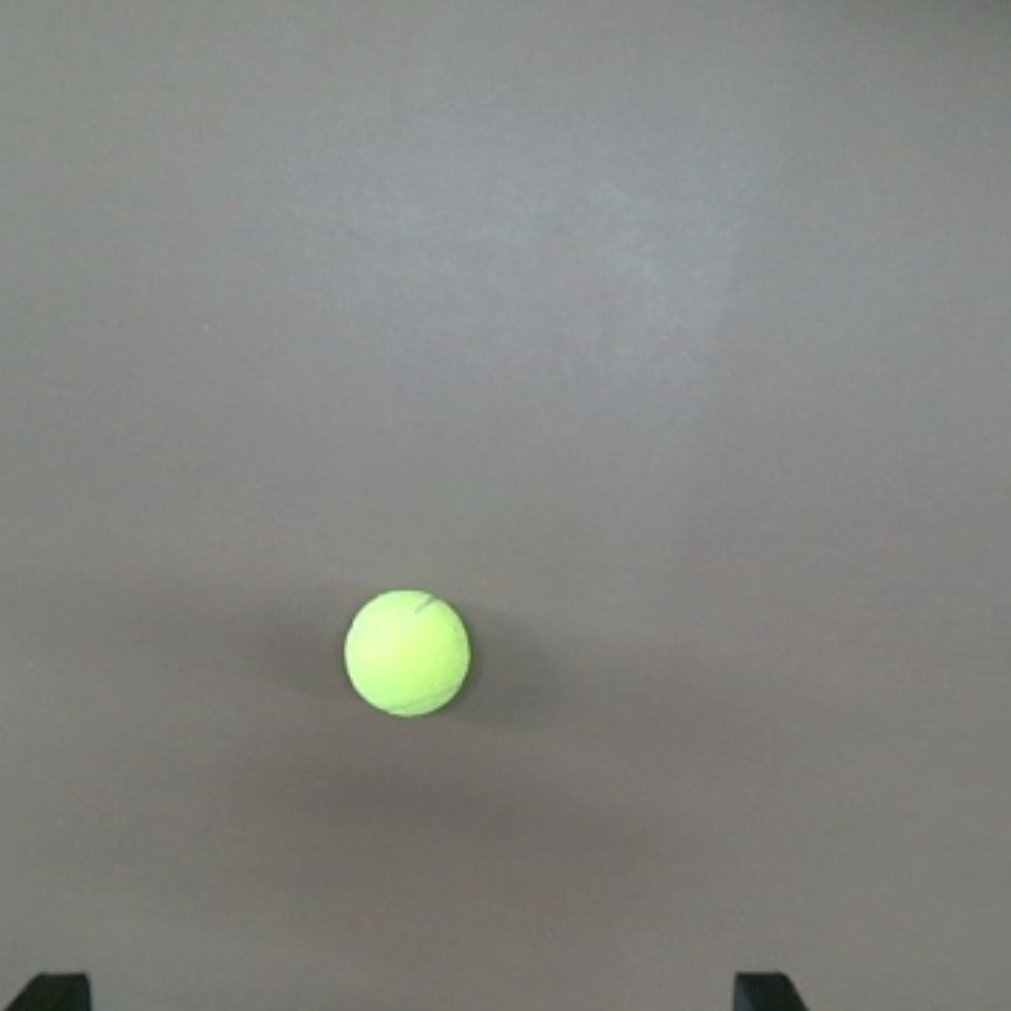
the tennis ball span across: 0.064 meters
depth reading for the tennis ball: 0.554 meters
